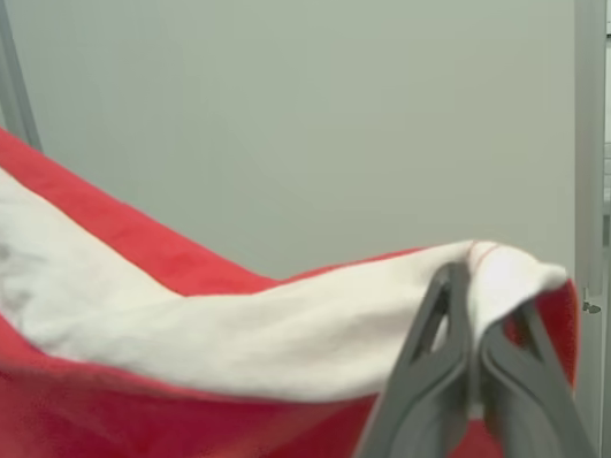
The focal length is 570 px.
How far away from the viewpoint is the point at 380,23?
0.74 metres

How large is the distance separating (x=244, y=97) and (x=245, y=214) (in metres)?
0.18

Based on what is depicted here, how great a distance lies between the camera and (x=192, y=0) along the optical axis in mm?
883

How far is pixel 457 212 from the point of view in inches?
29.36

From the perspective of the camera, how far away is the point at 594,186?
2.114 ft

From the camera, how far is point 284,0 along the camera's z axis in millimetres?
806

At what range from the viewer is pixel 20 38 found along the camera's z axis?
108.9 centimetres

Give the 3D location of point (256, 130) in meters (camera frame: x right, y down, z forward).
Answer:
(-0.069, -0.147, 0.885)

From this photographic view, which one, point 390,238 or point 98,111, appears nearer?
point 390,238

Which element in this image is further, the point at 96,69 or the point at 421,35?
the point at 96,69

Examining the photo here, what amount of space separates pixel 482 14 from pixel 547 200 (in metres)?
0.25

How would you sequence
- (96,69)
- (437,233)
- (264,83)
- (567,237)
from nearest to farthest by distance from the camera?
(567,237)
(437,233)
(264,83)
(96,69)

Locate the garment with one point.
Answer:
[62, 440]

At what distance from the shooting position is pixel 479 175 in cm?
71.8

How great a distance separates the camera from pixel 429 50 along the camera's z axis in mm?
715

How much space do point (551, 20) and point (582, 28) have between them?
38 millimetres

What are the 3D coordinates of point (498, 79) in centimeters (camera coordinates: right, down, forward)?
(23.8, -18.9, 67.5)

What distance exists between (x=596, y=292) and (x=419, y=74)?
37.1 cm
